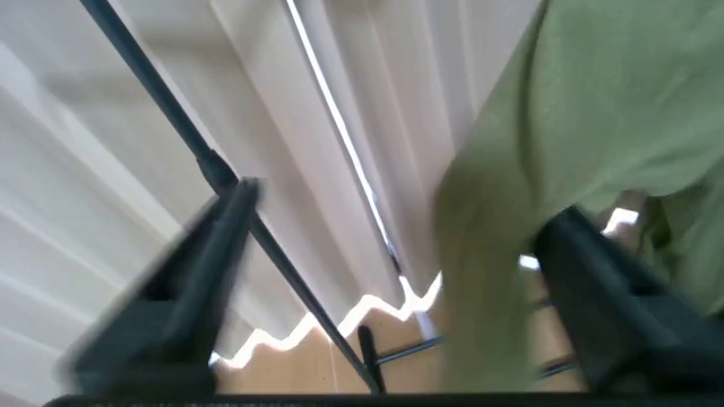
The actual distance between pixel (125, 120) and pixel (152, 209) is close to 199 mm.
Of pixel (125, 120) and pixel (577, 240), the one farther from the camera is pixel (125, 120).
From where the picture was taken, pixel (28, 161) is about 636 mm away.
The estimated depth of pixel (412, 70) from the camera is 658 mm.
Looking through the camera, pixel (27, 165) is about 641 mm away.
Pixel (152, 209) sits 739 mm from the camera.
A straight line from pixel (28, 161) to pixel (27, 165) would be 11 mm long.
